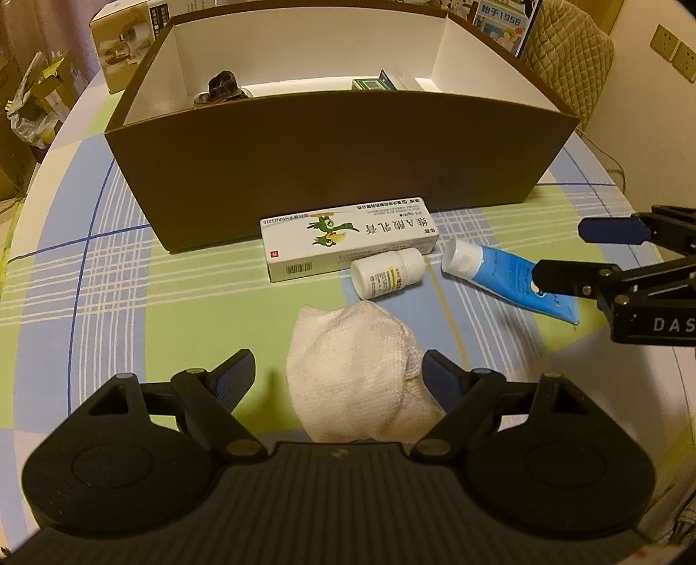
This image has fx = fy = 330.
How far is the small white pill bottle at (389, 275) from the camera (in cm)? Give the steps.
Actual size ~ 2.8 cm
Edges: (383, 252), (394, 292)
Size in pixels = sqrt((394 - 383)**2 + (292 - 252)**2) = 41 px
Depth = focal length * actual size / size in pixels = 330 * 2.8 / 41 = 22.5 cm
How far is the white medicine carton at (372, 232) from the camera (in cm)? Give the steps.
Actual size ~ 12.5 cm
Edges: (264, 251), (433, 222)
Size in pixels = sqrt((433 - 264)**2 + (251 - 222)**2) = 171 px
Depth = focal length * actual size / size in pixels = 330 * 12.5 / 171 = 24.1 cm
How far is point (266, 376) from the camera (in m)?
0.196
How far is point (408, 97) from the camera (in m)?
0.161
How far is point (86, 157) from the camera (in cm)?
27.8
